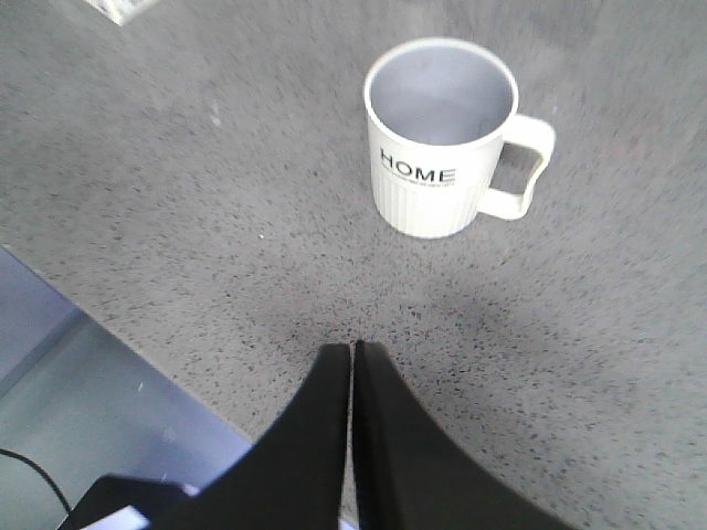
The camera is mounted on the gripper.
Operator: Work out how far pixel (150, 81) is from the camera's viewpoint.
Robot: Approximately 45.1 centimetres.
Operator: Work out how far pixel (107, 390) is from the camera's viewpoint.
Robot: Approximately 122.1 centimetres.
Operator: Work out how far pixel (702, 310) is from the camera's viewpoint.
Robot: Approximately 33.4 centimetres.
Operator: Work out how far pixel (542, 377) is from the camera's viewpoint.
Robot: Approximately 31.8 centimetres.
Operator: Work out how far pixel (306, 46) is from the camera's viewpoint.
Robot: Approximately 46.3 centimetres.
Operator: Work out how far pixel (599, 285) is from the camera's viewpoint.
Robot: Approximately 34.6 centimetres.
